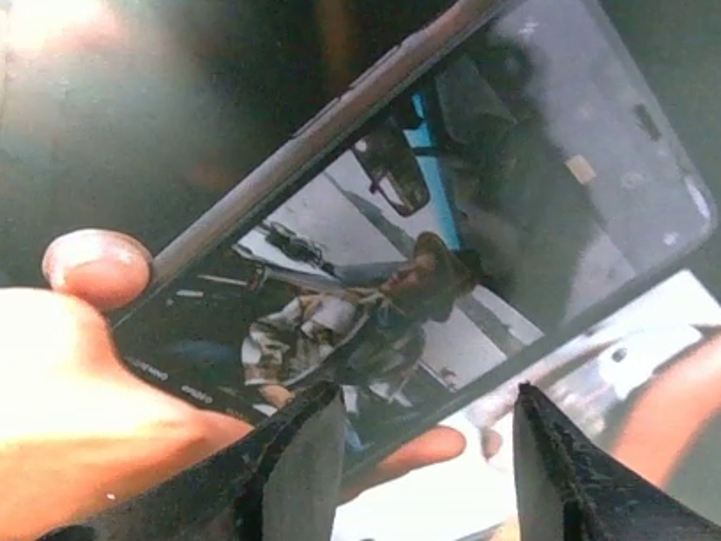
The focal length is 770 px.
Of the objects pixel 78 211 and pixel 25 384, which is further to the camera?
pixel 25 384

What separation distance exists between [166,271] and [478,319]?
0.193 feet

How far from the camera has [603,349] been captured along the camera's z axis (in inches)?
6.19

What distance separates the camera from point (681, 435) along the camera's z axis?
0.180 m

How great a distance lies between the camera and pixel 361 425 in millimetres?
169

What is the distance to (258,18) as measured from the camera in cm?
10.9

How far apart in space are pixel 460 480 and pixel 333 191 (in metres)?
0.091

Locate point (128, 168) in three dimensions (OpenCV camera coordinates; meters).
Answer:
(-0.036, -0.016, 0.125)

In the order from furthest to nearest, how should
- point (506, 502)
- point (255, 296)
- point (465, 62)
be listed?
point (506, 502) > point (255, 296) > point (465, 62)

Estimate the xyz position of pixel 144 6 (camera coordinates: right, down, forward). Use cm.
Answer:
(-2.8, -3.5, 10.7)

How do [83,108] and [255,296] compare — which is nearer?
[83,108]

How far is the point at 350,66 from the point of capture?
0.374ft

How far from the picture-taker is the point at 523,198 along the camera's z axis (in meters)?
0.130

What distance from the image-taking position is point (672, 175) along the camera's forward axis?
0.128 meters

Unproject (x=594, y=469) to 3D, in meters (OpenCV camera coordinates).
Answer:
(0.030, 0.025, 0.093)

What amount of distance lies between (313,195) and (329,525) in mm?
56

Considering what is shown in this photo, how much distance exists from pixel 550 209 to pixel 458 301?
0.026m

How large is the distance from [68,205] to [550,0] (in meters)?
0.082

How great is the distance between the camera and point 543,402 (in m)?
0.125

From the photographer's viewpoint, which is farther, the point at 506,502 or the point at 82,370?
the point at 506,502

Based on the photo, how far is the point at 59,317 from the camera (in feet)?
0.468

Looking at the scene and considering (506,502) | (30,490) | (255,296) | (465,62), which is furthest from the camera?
(506,502)
